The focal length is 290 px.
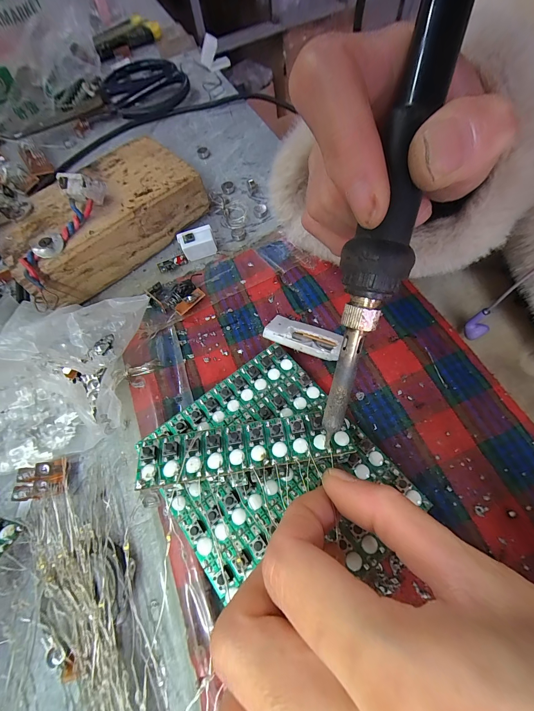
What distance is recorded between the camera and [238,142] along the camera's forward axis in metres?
0.291

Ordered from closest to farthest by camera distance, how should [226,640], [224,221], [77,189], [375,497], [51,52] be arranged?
[226,640] < [375,497] < [77,189] < [224,221] < [51,52]

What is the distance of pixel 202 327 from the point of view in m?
0.194

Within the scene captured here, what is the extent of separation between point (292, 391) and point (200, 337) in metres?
0.075

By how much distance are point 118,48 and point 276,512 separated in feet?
1.822

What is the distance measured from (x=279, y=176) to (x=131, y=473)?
19.5cm

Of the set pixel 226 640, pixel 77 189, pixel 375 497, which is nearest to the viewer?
pixel 226 640

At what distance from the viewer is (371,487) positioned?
101 millimetres

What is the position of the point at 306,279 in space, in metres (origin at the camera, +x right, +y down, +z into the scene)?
(0.028, -0.053, 0.200)

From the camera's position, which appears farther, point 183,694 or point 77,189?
point 77,189

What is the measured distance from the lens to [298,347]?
0.166 m

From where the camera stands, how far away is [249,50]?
957mm

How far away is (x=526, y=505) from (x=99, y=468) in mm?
222

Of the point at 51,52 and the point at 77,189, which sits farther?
the point at 51,52

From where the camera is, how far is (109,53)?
0.365 meters

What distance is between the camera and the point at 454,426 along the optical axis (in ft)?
0.507

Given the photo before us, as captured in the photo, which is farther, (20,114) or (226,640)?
(20,114)

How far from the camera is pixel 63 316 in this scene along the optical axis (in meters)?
0.149

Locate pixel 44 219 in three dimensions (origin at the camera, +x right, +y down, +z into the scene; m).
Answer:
(-0.157, -0.096, 0.203)

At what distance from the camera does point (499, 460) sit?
0.146m

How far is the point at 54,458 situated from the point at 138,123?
13.39 inches

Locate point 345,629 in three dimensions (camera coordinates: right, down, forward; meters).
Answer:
(0.016, 0.058, 0.061)
